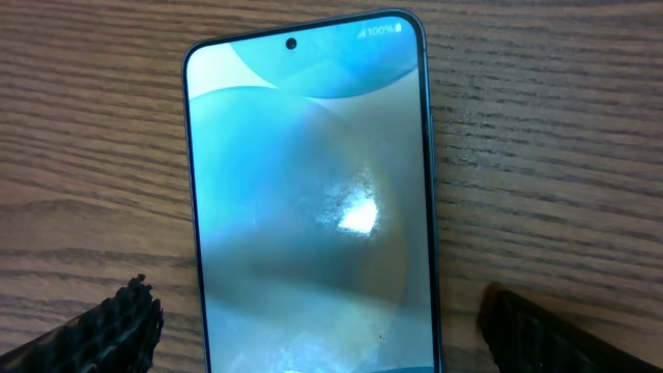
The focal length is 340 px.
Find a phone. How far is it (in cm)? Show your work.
Location: (307, 109)
Endpoints: (193, 206), (433, 189)
Size in the image = √((433 - 193)² + (206 - 189)²) = 241 px
Actual size ≈ 7.3 cm
Depth = focal length × actual size / size in the image = 340 × 7.3 / 241 = 10.3 cm
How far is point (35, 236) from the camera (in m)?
0.133
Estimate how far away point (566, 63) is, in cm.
9.3
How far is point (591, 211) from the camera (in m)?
0.093
